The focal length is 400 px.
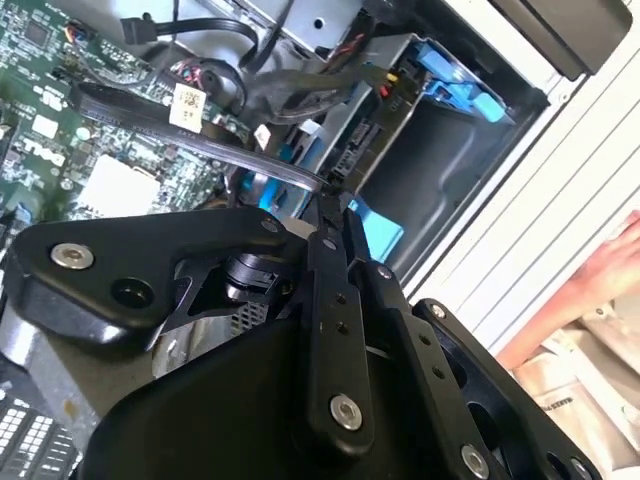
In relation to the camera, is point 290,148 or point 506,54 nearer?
point 506,54

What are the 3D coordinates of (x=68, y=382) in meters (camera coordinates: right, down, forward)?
(-0.039, 0.022, 0.061)

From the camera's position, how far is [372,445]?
61mm

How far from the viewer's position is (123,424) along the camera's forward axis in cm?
5.4

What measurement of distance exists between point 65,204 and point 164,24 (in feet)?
0.499

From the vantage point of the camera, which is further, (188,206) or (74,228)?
(188,206)

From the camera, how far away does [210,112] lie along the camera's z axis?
0.286 meters

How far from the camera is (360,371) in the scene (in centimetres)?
7.4

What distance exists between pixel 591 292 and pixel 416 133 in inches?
15.57

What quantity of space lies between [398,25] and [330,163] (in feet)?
0.232

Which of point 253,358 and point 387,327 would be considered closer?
point 253,358

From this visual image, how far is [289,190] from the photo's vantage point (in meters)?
0.213

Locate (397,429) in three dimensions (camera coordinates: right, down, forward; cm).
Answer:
(1.5, 3.5, 7.3)

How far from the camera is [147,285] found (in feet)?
0.236

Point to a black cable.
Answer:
(241, 154)

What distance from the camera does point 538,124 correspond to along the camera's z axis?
175 mm

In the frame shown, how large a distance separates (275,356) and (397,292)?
0.049 m

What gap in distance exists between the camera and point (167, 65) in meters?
0.269
